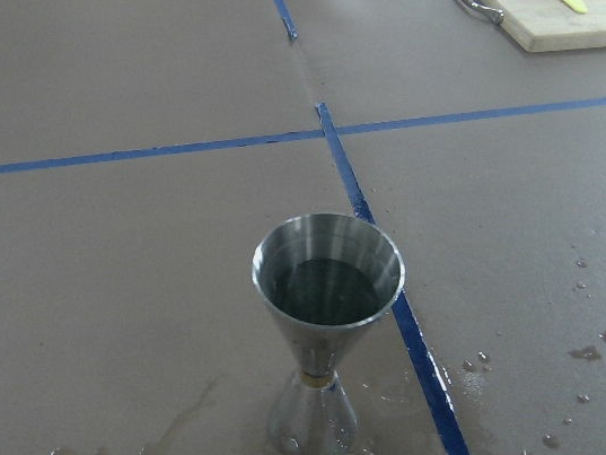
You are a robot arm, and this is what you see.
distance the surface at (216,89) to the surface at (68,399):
28.9 cm
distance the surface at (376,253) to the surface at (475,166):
23.7 cm
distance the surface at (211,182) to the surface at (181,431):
18.0 cm
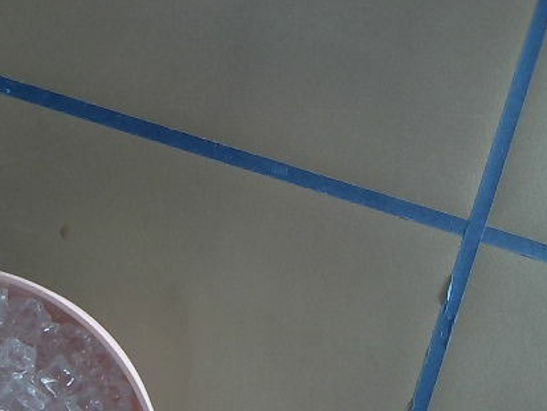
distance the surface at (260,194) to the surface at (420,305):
11.6 cm
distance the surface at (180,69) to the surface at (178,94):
1.5 cm
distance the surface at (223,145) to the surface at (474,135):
15.0 cm
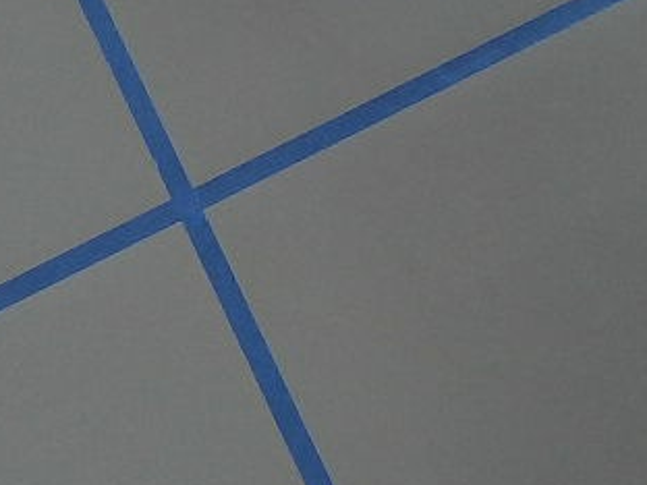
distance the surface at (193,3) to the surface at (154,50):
2.6 cm
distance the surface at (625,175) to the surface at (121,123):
21.0 cm
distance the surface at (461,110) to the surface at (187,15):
12.3 cm
